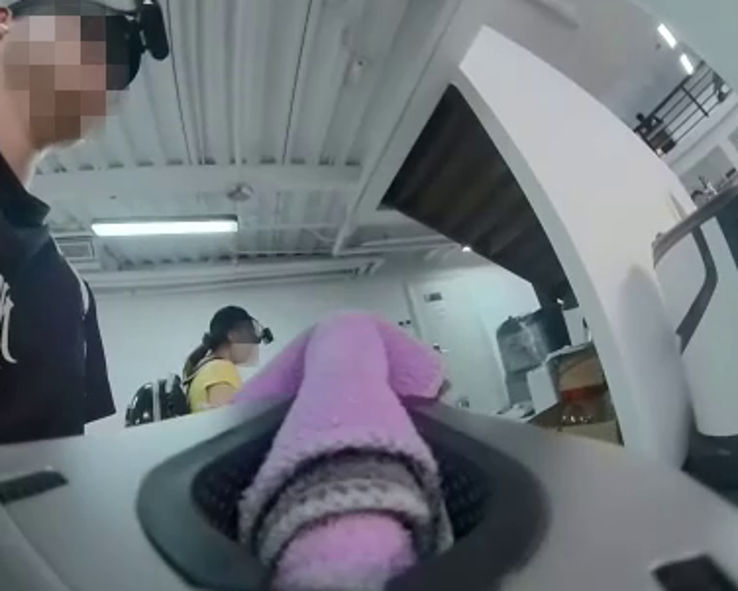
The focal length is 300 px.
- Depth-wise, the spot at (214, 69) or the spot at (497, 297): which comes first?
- the spot at (214, 69)
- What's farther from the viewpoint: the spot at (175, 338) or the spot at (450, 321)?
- the spot at (450, 321)
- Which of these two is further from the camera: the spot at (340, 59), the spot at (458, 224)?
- the spot at (458, 224)
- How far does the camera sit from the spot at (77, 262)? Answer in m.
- 2.11 m
